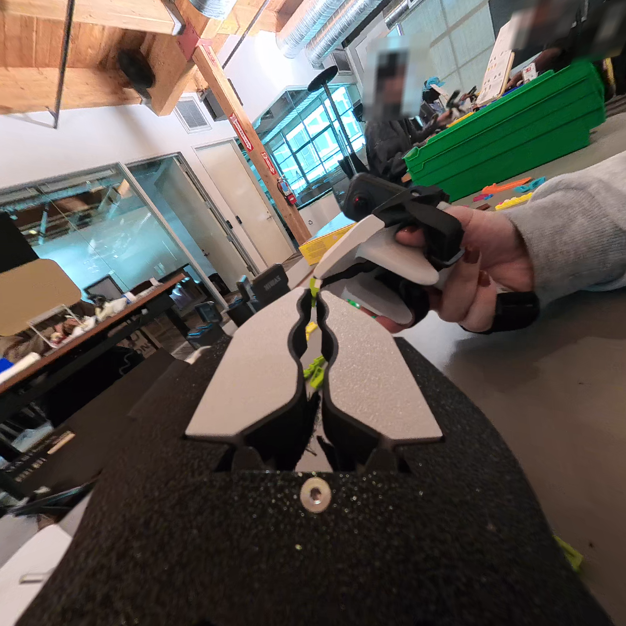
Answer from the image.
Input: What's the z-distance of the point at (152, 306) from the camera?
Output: 1543 millimeters
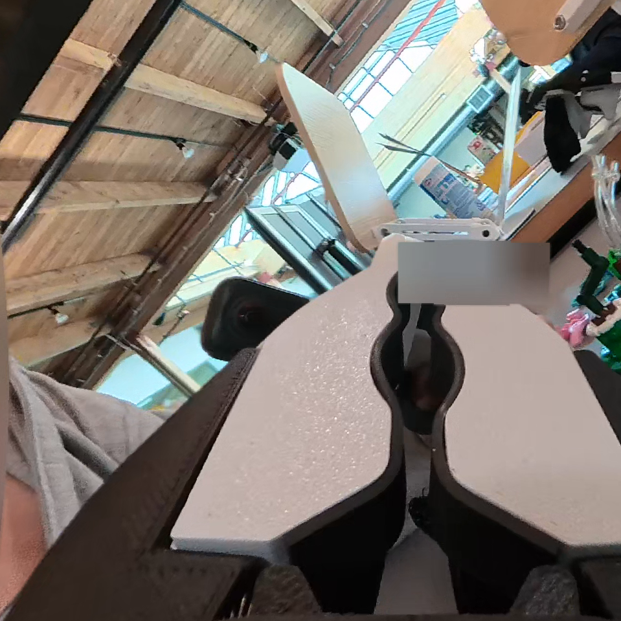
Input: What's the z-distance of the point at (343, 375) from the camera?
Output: 91 millimeters
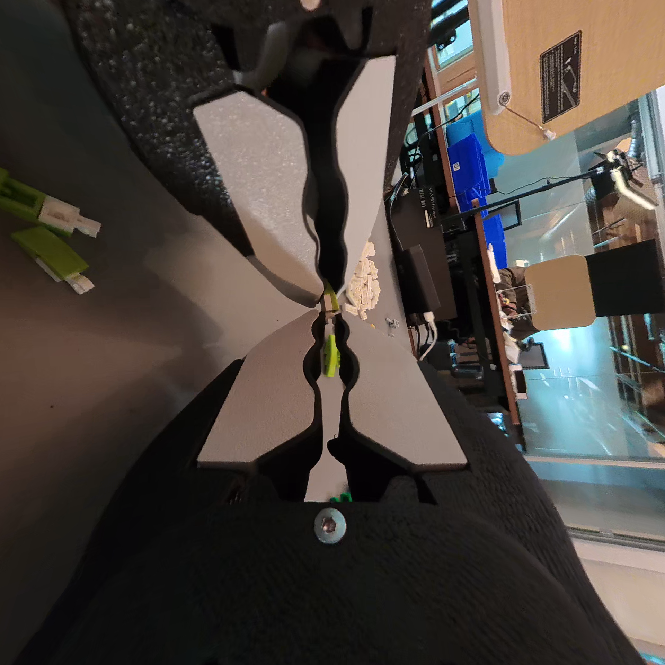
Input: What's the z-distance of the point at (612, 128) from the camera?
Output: 2905 millimeters
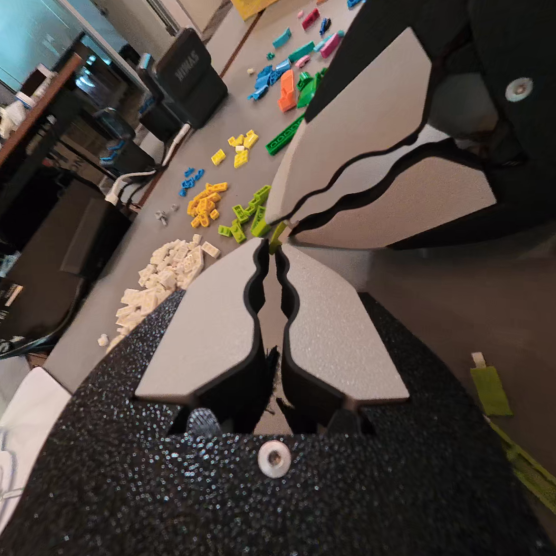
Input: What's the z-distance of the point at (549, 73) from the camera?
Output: 71 millimeters
